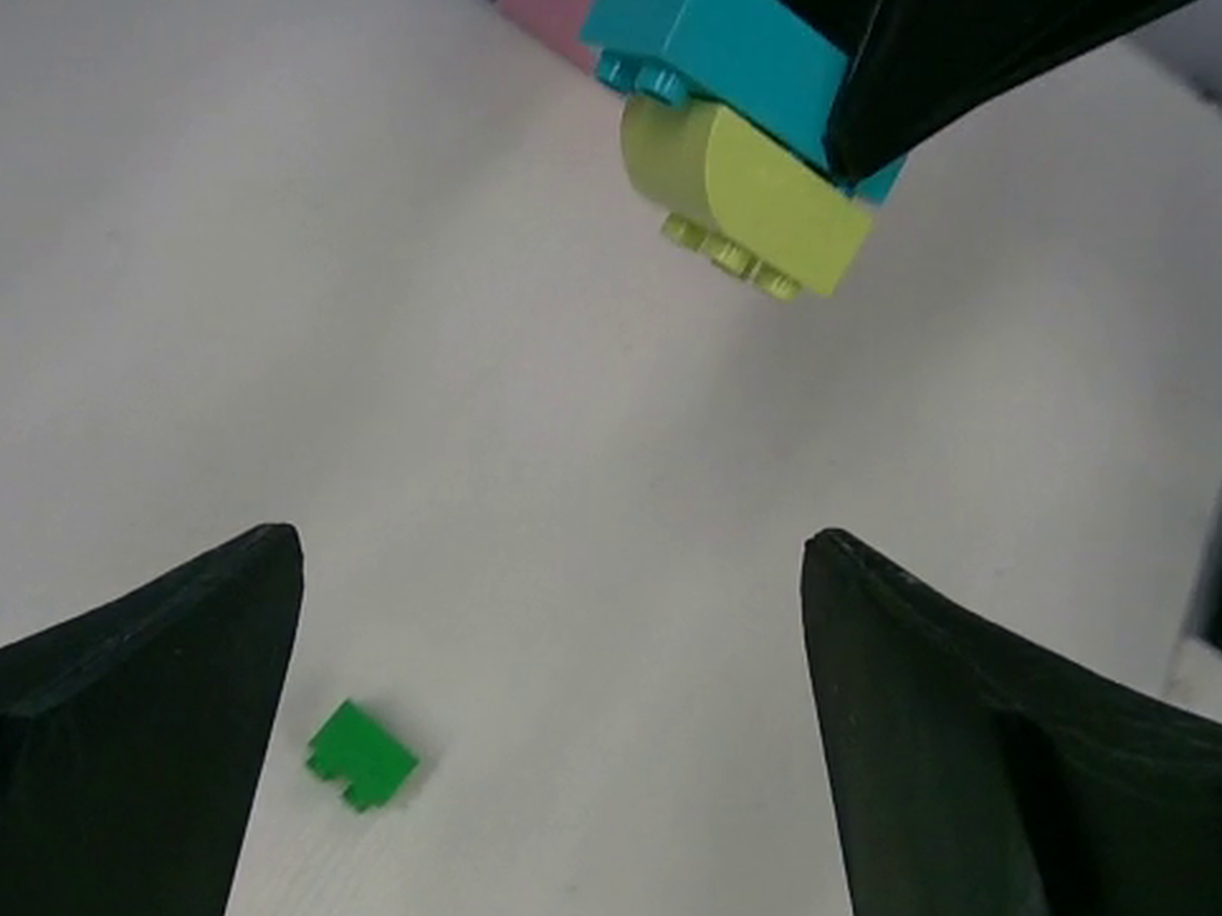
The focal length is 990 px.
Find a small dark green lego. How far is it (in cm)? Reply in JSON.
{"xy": [355, 750], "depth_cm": 31.6}
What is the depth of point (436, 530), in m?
0.38
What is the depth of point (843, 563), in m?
0.13
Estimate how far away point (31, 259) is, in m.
0.37
